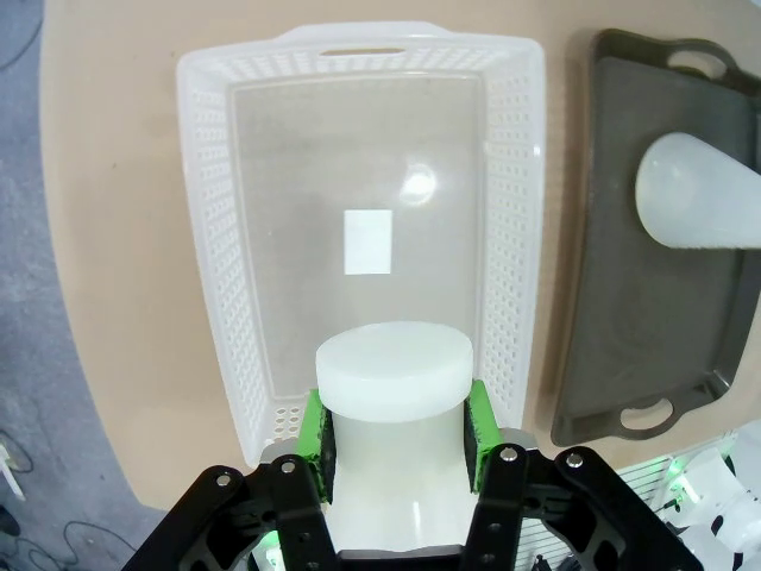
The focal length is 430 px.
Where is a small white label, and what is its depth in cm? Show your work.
Pixel: (368, 244)
Opposite edges: (368, 209), (368, 274)
Size in the image = 274 - 209 = 65 px
True size ≈ 4.9 cm
Depth = focal length * true size / size in the image = 430 * 4.9 / 65 = 32.4 cm
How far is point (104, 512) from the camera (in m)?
1.444
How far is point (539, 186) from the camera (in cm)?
24.9
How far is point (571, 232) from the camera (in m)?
0.340
